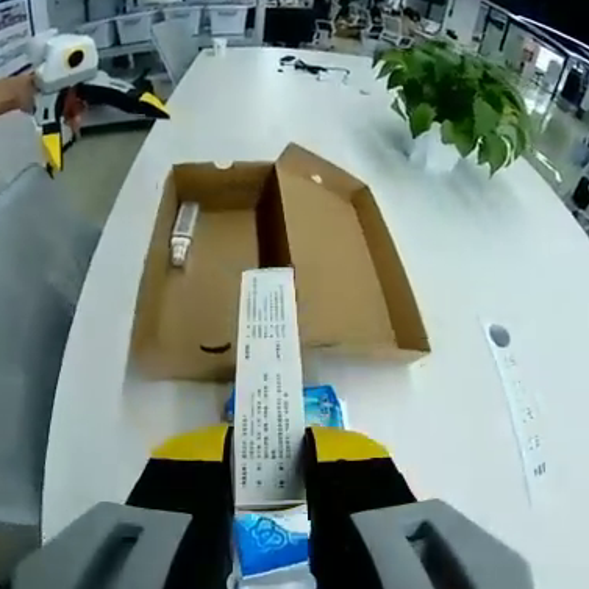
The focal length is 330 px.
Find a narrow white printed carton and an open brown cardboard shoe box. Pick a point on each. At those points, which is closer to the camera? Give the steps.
Narrow white printed carton: pixel (271, 383), depth ≈ 12.9 cm
Open brown cardboard shoe box: pixel (286, 258), depth ≈ 35.6 cm
Comparison: 12.9 < 35.6
Closer: narrow white printed carton
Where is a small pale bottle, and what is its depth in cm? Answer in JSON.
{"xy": [183, 233], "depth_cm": 43.7}
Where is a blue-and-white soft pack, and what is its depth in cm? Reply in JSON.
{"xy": [274, 555], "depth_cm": 20.9}
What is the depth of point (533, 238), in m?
0.557
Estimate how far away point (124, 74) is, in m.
2.085
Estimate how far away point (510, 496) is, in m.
0.254
